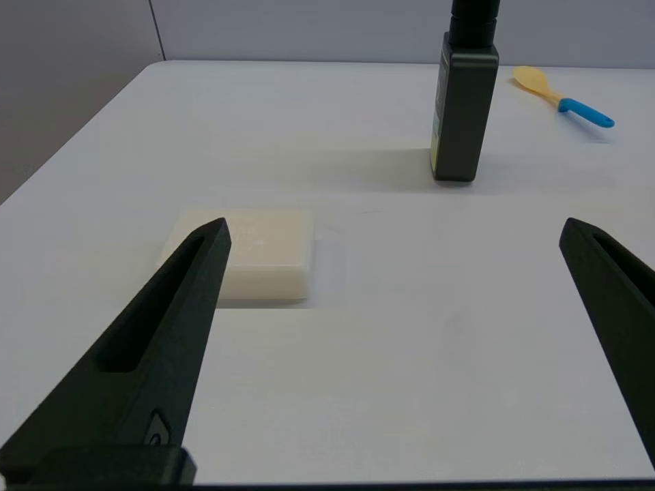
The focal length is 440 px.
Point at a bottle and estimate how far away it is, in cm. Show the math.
Position in the image: (469, 55)
Edges: (437, 86), (492, 93)
Size in pixels = sqrt((492 - 437)^2 + (93 - 86)^2) = 55 px
Actual size: about 3.9 cm
Distance = focal length * actual size / size in pixels = 440 * 3.9 / 55 = 31.2 cm
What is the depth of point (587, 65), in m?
0.597
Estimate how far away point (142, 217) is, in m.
0.320
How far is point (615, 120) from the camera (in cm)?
46.6
